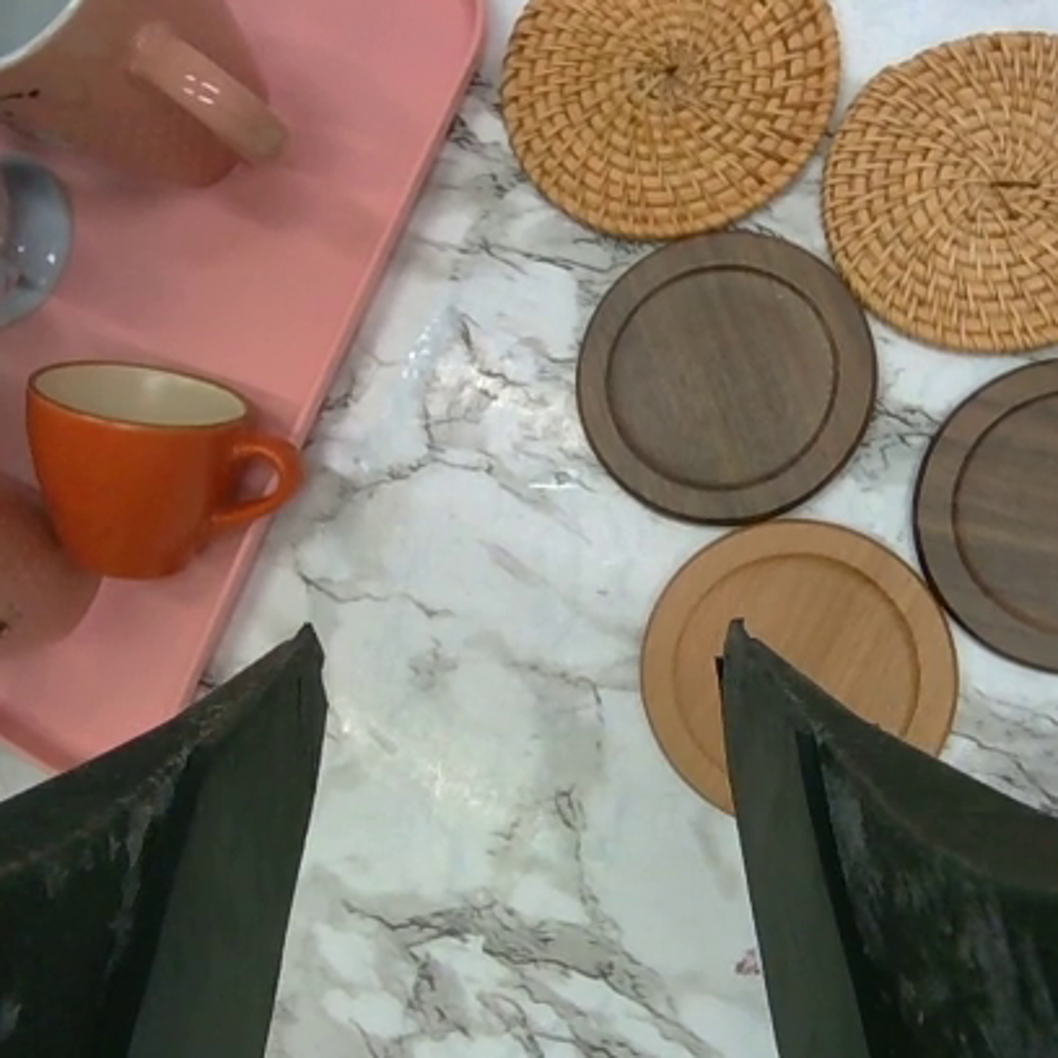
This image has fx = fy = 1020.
Question: need width of the small orange cup at pixel (143, 447)
Use a full sentence.
Answer: The width of the small orange cup at pixel (143, 447) is 7.5 cm.

Question: Distance of the small orange cup at pixel (143, 447) from the lens? Use a full sentence.
Answer: The distance from the camera to the small orange cup at pixel (143, 447) is 28.5 cm.

Question: distance camera the pink tray at pixel (239, 278)
Use a full sentence.
Answer: The picture puts the pink tray at pixel (239, 278) at a depth of 34.9 cm.

